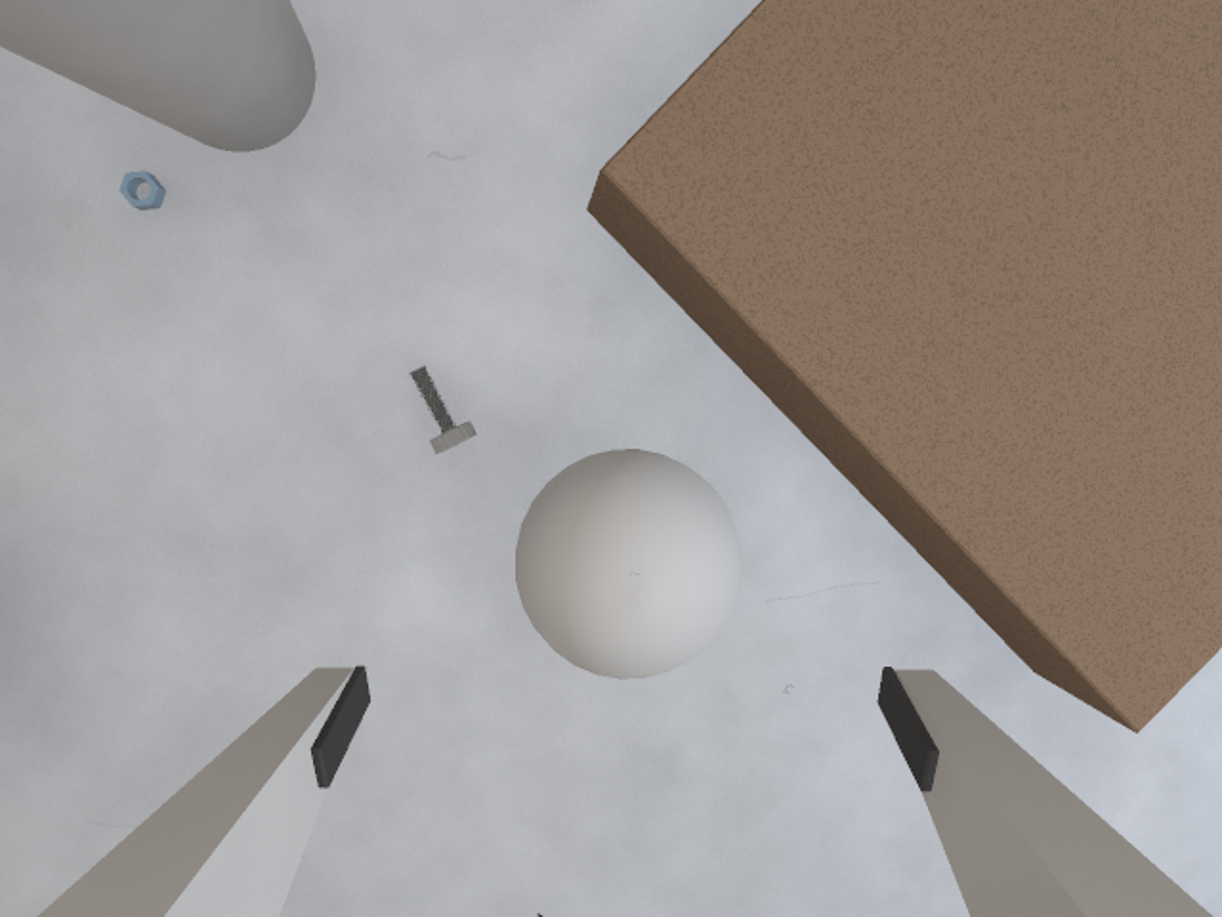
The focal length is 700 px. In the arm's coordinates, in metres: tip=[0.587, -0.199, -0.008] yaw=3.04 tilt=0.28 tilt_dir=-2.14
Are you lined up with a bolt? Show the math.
Bolt: at (442, 415)
Going straight down, the gripper lands at: (590, 575)
Error right in the image: about -0.043 m
Error up in the image: about 0.038 m
Image right, in the arm's axes = (cos(yaw), sin(yaw)) = (cos(3.04), sin(3.04)) = (-0.995, 0.101)
Image up, in the arm's axes = (-sin(yaw), cos(yaw)) = (-0.101, -0.995)
Move = error right * image right + error up * image up = -0.043 * (-0.995, 0.101) + 0.038 * (-0.101, -0.995) = (0.039, -0.042) m
New position = tip + move = (0.587, -0.199) + (0.039, -0.042) = (0.626, -0.241) m
Length of the move = sqrt(0.039^2 + (-0.042)^2) = 0.057 m
Lined up (within 0.02 m)? 0.057 >= 0.02, so no
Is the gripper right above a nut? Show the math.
Nut: at (132, 190)
Going straight down, the gripper lands at: (590, 575)
Error right in the image: about -0.131 m
Error up in the image: about 0.106 m
Image right, in the arm's axes = (cos(yaw), sin(yaw)) = (cos(3.04), sin(3.04)) = (-0.995, 0.101)
Image up, in the arm's axes = (-sin(yaw), cos(yaw)) = (-0.101, -0.995)
Move = error right * image right + error up * image up = -0.131 * (-0.995, 0.101) + 0.106 * (-0.101, -0.995) = (0.120, -0.119) m
New position = tip + move = (0.587, -0.199) + (0.120, -0.119) = (0.707, -0.318) m
Length of the move = sqrt(0.120^2 + (-0.119)^2) = 0.169 m
Lined up (within 0.02 m)? 0.169 >= 0.02, so no
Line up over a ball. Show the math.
Ball: at (629, 564)
Going straight down, the gripper lands at: (590, 575)
Error right in the image: about 0.009 m
Error up in the image: about 0.003 m
Image right, in the arm's axes = (cos(yaw), sin(yaw)) = (cos(3.04), sin(3.04)) = (-0.995, 0.101)
Image up, in the arm's axes = (-sin(yaw), cos(yaw)) = (-0.101, -0.995)
Move = error right * image right + error up * image up = 0.009 * (-0.995, 0.101) + 0.003 * (-0.101, -0.995) = (-0.009, -0.002) m
New position = tip + move = (0.587, -0.199) + (-0.009, -0.002) = (0.578, -0.201) m
Length of the move = sqrt((-0.009)^2 + (-0.002)^2) = 0.009 m
Lined up already (within 0.02 m)? 0.009 < 0.02, so yes
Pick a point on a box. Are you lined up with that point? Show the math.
Box: at (976, 295)
Going straight down, the gripper lands at: (590, 575)
Error right in the image: about 0.109 m
Error up in the image: about 0.071 m
Image right, in the arm's axes = (cos(yaw), sin(yaw)) = (cos(3.04), sin(3.04)) = (-0.995, 0.101)
Image up, in the arm's axes = (-sin(yaw), cos(yaw)) = (-0.101, -0.995)
Move = error right * image right + error up * image up = 0.109 * (-0.995, 0.101) + 0.071 * (-0.101, -0.995) = (-0.116, -0.060) m
New position = tip + move = (0.587, -0.199) + (-0.116, -0.060) = (0.471, -0.259) m
Length of the move = sqrt((-0.116)^2 + (-0.060)^2) = 0.131 m
Lined up (within 0.02 m)? 0.131 >= 0.02, so no
